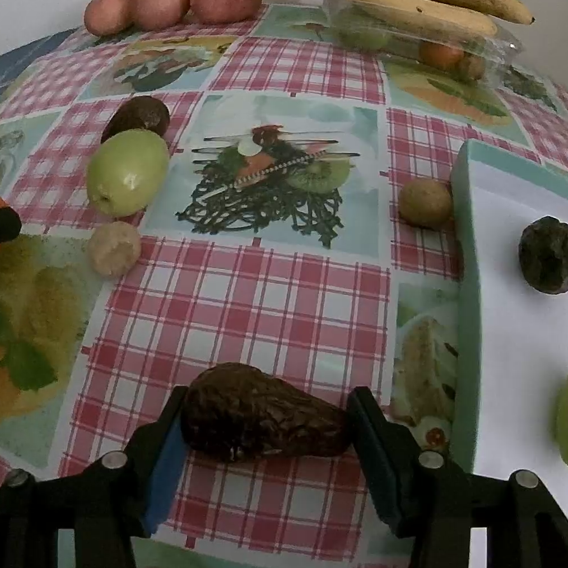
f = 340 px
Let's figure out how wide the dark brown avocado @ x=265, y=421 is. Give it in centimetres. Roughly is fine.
3 centimetres.
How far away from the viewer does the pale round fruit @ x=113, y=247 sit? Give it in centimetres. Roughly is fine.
13 centimetres.
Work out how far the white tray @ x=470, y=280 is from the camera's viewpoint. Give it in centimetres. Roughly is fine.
12 centimetres.
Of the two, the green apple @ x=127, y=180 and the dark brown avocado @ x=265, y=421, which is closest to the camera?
The dark brown avocado.
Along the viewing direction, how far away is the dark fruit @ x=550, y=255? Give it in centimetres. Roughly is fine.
12 centimetres.
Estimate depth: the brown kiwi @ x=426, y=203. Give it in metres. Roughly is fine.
0.14 metres.
